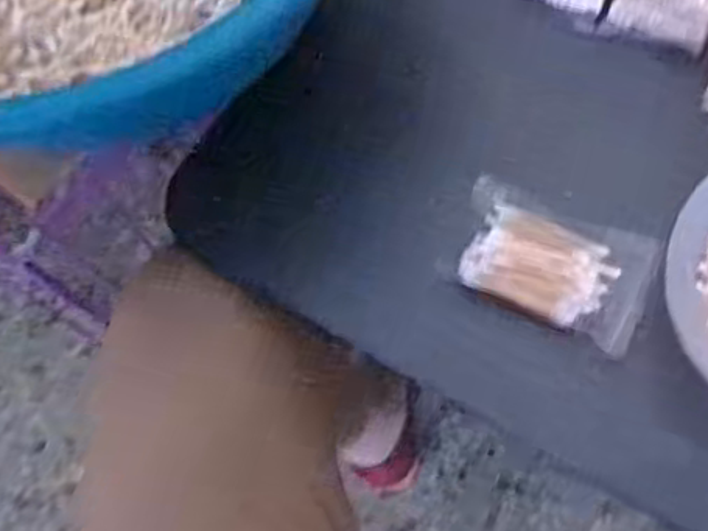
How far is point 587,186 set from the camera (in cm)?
90.0

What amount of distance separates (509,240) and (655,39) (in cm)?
18.7

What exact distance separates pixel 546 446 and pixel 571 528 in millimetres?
85

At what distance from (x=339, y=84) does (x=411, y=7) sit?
8.8 centimetres

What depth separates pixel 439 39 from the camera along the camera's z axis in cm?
82.6

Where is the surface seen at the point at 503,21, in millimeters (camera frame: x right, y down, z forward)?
(130, -214, 838)

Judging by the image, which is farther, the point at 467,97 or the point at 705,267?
the point at 467,97

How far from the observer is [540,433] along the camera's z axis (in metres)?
1.00

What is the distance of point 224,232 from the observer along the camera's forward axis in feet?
2.60

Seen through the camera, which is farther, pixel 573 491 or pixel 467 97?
pixel 573 491

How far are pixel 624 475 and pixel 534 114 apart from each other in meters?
0.38

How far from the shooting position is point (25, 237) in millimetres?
643

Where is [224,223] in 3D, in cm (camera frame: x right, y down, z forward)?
(-9.8, -3.3, 79.0)

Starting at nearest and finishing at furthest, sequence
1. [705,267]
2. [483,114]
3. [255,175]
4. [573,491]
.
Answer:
[705,267]
[255,175]
[483,114]
[573,491]

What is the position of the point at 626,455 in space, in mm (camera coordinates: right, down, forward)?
(274, 193, 966)

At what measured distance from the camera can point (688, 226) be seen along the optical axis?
20.78 inches

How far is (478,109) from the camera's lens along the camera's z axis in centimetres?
86.1

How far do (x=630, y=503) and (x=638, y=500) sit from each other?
0.40 inches

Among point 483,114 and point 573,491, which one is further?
point 573,491

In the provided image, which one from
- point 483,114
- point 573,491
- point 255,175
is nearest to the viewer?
point 255,175

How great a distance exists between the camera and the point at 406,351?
1.00 metres

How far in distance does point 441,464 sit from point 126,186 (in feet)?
1.60

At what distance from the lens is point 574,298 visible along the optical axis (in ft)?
1.80
